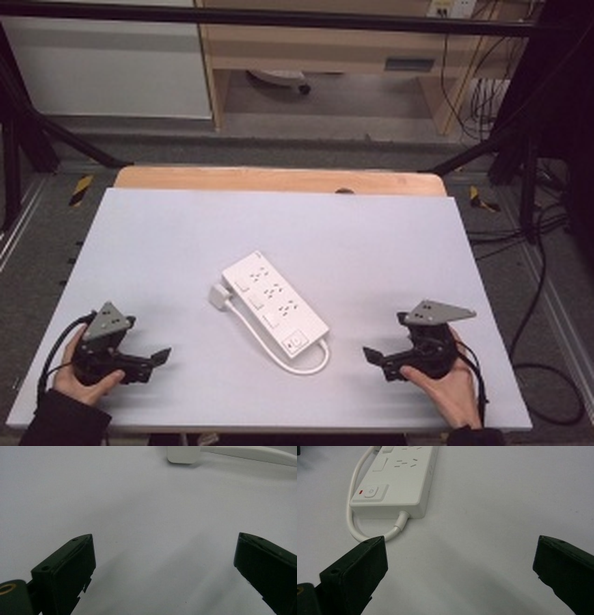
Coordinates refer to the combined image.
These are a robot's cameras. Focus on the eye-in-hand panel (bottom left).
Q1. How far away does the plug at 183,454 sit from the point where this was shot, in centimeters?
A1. 17.2 centimeters.

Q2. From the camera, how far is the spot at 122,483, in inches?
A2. 6.4 inches.

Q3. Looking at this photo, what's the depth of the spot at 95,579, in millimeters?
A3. 111 millimeters.

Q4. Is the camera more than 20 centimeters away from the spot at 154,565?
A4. No.

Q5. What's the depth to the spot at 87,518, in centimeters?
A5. 13.8 centimeters.

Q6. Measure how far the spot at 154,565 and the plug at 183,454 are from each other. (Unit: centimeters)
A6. 13.0 centimeters.

